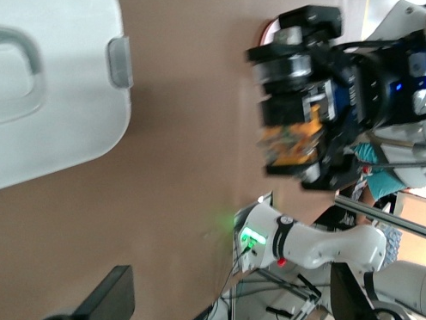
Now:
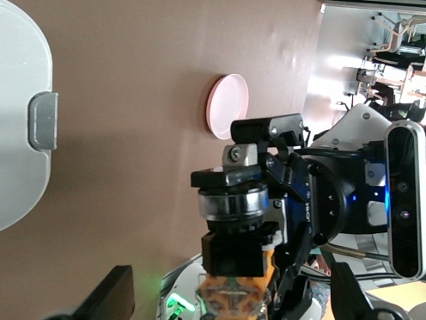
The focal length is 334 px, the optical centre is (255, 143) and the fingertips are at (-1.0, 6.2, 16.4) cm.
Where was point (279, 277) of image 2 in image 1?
[324, 136]
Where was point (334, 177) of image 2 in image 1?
[377, 68]
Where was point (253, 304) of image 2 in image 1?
[302, 147]
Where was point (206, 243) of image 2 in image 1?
[265, 103]
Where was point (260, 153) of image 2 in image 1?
[303, 36]
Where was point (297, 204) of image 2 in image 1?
[341, 89]
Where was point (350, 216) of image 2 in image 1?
[395, 106]
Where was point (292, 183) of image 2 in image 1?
[334, 65]
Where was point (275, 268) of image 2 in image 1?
[320, 127]
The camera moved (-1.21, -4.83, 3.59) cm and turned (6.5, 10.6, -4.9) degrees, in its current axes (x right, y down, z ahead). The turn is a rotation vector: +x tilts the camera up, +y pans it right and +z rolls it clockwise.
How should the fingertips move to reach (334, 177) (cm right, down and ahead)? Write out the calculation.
Match in image 1: (377, 68)
Lens distortion: small
Without the rotation = (377, 68) rotated by (-6.5, -10.6, 4.9) degrees = (313, 117)
Shift in y = 117 − 177 = -60 px
Pixels from centre = 117 − 143 = -26 px
Depth = (focal length × move down − pixels from centre × move ahead) ÷ shift = (334 × (-4.83) − (-26) × 3.59) ÷ (-60) = (-1613.22 − (-93.34)) ÷ (-60) = -1519.88 ÷ (-60) = 25.3 cm
Right of the camera = (x − centre x) × depth ÷ focal length = (334 − 255) × 25.3 ÷ 334 = 6.0 cm
Down from the camera = (y − centre y) × depth ÷ focal length = (177 − 143) × 25.3 ÷ 334 = 2.6 cm
Offset = (right, down, depth) − fingertips = (6.0, 2.6, 25.3) − (-1.0, 6.2, 16.4) = (7.0, -3.6, 8.9) cm
Between the fingers? no
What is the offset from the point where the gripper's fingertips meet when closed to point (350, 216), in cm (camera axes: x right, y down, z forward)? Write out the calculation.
Match in image 1: (395, 106)
Lens distortion: small
Without the rotation = (395, 106) rotated by (-6.5, -10.6, 4.9) degrees = (327, 154)
Shift in y = 154 − 216 = -62 px
Pixels from centre = 154 − 143 = 11 px
Depth = (focal length × move down − pixels from centre × move ahead) ÷ shift = (334 × (-4.83) − 11 × 3.59) ÷ (-62) = (-1613.22 − 39.49) ÷ (-62) = -1652.71 ÷ (-62) = 26.7 cm
Right of the camera ≈ 7.7 cm
Down from the camera ≈ 5.9 cm
Offset = (right, down, depth) − fingertips = (7.7, 5.9, 26.7) − (-1.0, 6.2, 16.4) = (8.7, -0.3, 10.3) cm
Between the fingers? no
